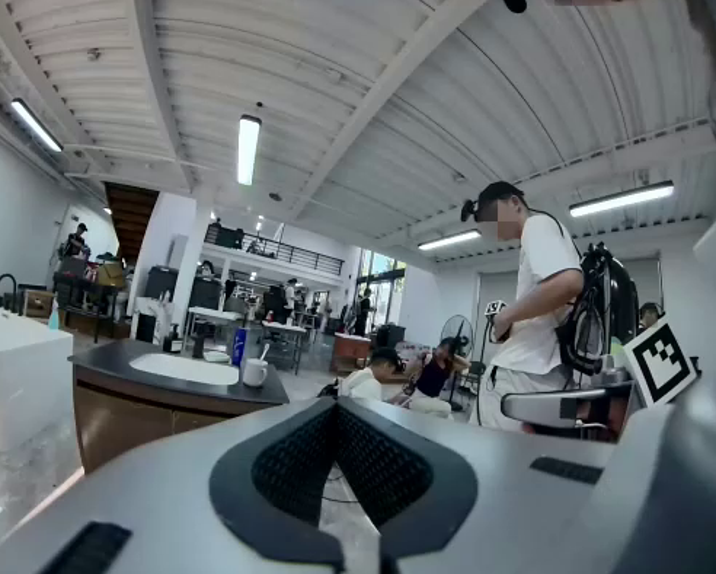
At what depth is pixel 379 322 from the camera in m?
5.481

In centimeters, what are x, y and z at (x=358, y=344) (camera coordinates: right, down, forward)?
(2.3, 109.5, 409.5)

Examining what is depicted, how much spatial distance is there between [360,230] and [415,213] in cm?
138.7

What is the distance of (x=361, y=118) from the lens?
1589mm

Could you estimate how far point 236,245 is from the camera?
5568mm

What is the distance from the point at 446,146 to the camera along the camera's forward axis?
1.913m

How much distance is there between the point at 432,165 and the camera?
7.316ft

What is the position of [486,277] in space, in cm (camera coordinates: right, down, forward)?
(285.7, -20.4, 457.8)

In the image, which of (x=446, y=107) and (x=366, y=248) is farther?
(x=366, y=248)

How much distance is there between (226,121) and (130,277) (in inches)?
130.17

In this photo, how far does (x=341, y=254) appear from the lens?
6131mm

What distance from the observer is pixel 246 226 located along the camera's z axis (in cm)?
555.2

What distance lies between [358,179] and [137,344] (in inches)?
111.78

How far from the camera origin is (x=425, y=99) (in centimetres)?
144.8

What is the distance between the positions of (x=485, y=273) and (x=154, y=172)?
670.9 centimetres

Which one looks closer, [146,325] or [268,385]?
[268,385]

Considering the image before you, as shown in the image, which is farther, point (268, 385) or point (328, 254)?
point (328, 254)
